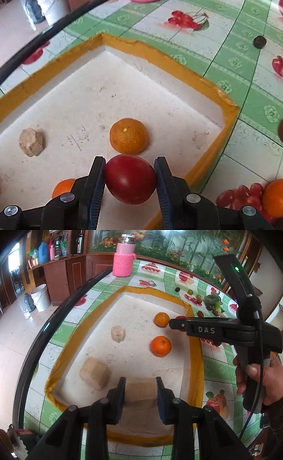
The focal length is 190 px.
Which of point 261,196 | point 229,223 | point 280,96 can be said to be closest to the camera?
point 229,223

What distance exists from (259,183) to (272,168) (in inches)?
0.97

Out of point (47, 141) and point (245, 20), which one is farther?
point (245, 20)

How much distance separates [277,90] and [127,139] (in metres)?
0.206

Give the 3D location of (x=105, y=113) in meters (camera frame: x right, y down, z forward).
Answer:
(-0.037, -0.001, 0.193)

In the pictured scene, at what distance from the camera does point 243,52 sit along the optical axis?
0.240m

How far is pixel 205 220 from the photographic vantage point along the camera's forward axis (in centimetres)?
6.4

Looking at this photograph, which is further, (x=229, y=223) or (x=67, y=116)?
(x=67, y=116)

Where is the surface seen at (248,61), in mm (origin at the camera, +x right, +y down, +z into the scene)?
(152, -75, 231)

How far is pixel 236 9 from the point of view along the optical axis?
308 millimetres

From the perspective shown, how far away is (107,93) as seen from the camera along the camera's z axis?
206 mm

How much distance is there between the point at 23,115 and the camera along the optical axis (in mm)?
194

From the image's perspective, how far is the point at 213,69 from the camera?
222 mm

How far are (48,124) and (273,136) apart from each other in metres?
0.249

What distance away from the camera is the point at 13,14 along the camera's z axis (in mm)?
1990

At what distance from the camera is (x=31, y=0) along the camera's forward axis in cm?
142.6

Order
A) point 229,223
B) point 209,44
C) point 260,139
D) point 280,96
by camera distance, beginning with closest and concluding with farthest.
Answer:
point 229,223 → point 260,139 → point 280,96 → point 209,44

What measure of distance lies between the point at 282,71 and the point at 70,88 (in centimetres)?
30.1

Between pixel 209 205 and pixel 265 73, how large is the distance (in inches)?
8.91

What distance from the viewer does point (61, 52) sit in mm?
253

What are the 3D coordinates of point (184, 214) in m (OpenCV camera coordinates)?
(0.019, 0.043, 0.073)

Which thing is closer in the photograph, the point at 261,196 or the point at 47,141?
the point at 261,196

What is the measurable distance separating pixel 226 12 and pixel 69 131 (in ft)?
1.129
